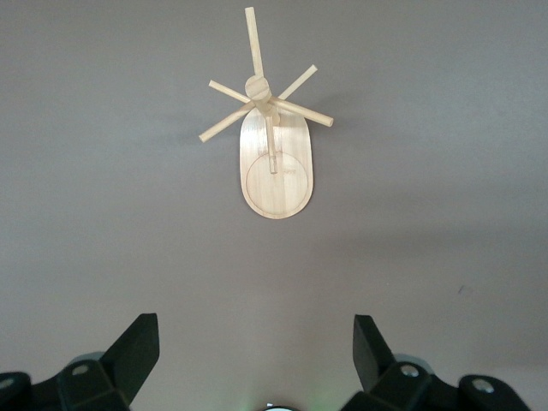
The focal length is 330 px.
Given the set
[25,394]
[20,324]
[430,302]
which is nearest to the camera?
[25,394]

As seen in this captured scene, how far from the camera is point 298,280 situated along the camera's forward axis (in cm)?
66.6

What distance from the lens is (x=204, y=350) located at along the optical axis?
0.697 m

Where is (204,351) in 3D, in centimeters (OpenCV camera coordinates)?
(-15.3, 30.0, 69.7)

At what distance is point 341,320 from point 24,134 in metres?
0.730

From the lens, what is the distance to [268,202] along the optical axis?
2.094ft

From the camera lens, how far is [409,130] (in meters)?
0.616

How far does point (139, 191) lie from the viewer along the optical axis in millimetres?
653

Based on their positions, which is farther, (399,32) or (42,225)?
(42,225)

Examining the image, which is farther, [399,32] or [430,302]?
[430,302]

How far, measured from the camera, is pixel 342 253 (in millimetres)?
655

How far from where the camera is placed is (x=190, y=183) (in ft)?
2.124

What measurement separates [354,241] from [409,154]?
19.5 centimetres

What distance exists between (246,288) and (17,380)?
1.922ft

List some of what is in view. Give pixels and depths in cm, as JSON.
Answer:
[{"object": "rack", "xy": [274, 163], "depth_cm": 59.1}]

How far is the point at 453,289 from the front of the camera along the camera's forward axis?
25.83 inches

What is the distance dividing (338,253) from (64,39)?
25.99 inches

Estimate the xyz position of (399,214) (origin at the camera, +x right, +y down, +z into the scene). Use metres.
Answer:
(0.237, 0.010, 0.640)
